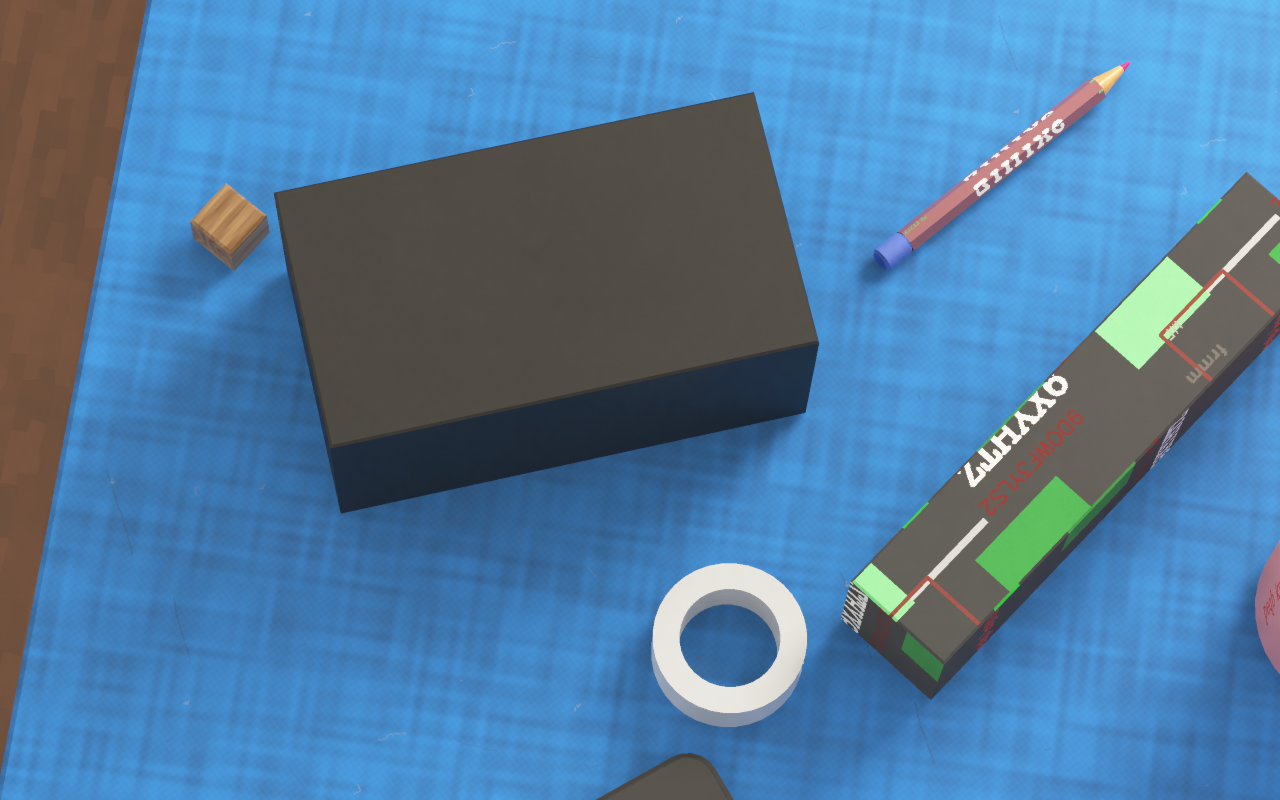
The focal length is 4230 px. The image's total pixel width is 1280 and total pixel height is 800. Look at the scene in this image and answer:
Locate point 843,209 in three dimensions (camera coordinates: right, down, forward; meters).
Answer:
(0.067, -0.063, 1.400)

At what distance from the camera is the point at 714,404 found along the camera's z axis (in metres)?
1.345

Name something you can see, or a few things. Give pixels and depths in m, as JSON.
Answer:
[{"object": "block", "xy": [229, 227], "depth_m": 1.374}]

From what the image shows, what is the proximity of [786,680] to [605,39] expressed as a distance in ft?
0.765

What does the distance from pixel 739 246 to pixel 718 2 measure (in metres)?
0.135

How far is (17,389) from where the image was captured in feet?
7.310

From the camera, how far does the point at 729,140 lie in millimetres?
1328

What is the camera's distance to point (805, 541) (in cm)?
136.5

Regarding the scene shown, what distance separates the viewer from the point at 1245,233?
1350 millimetres

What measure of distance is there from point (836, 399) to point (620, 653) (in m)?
0.111

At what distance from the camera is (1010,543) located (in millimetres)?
1317

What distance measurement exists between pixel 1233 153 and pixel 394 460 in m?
0.305

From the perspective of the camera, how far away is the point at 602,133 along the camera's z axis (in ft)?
4.356

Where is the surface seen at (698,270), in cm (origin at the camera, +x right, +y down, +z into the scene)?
(1.8, -4.0, 131.5)

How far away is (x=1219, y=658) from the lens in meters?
1.356
